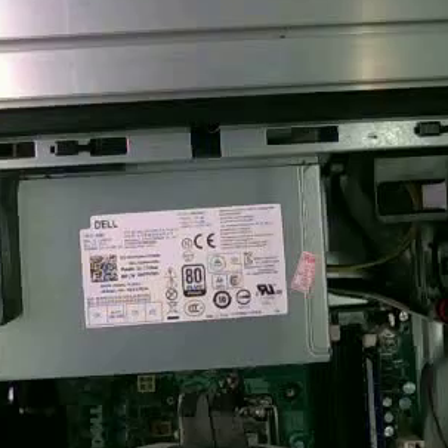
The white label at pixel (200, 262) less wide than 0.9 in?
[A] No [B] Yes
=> A
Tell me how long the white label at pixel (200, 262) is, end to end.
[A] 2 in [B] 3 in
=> B
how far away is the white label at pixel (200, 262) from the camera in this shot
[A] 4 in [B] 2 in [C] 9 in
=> C
